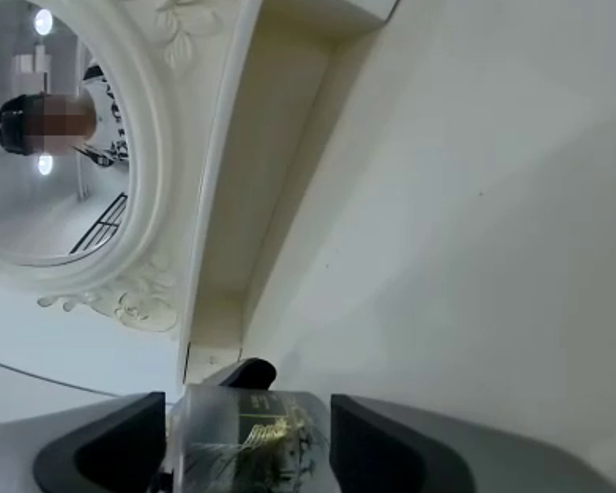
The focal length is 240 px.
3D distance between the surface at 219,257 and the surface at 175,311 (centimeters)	17.0
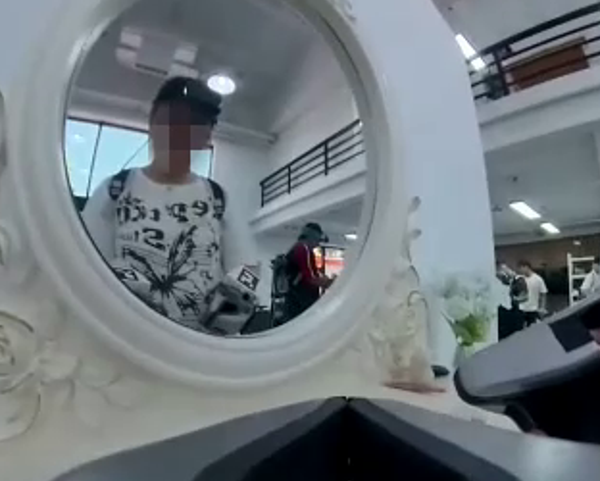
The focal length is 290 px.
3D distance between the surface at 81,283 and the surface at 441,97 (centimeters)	94.7
